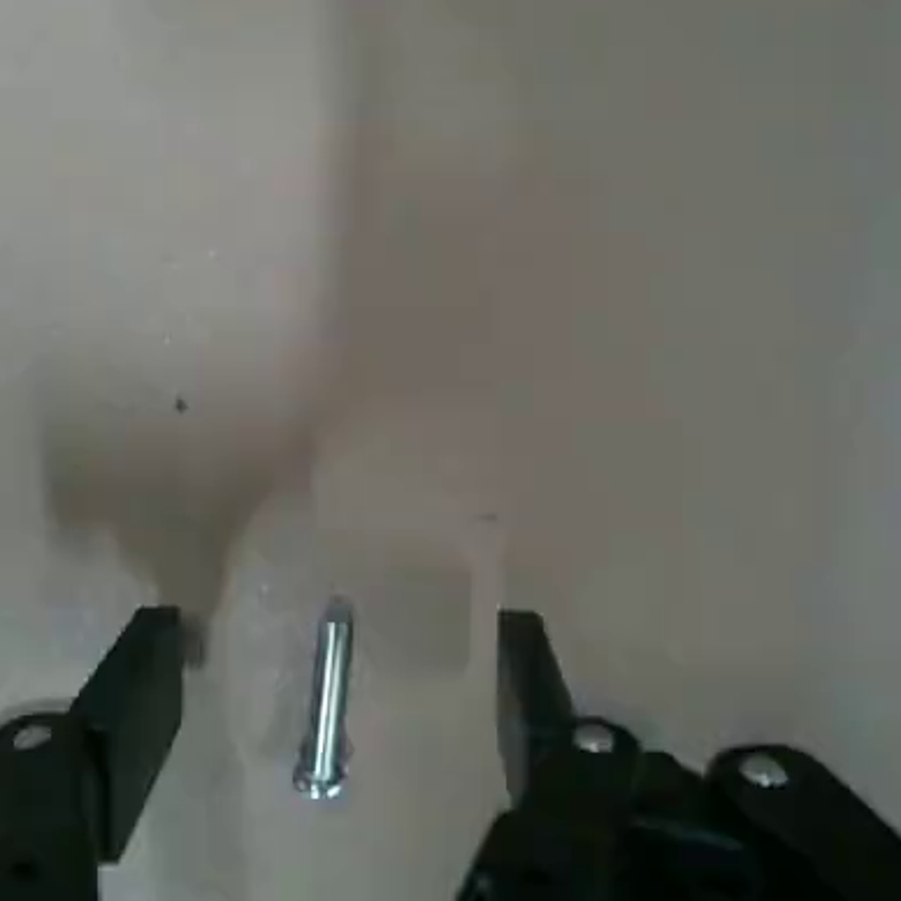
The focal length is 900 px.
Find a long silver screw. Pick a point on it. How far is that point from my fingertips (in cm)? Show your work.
Where the fingertips would meet: pixel (341, 648), depth ≈ 15.6 cm
Long silver screw: pixel (323, 702), depth ≈ 16.7 cm
Forward = object depth − fingertip depth = 16.7 − 15.6 = 1.1 cm
Right of the fingertips ≈ -0.4 cm
Down from the fingertips ≈ 1.4 cm
Straight-line distance = √(forward² + right² + down²) = √(1.1² + (-0.4)² + 1.4²) = 1.8 cm
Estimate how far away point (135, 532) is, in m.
0.161
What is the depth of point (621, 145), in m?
0.149
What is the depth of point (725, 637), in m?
0.167
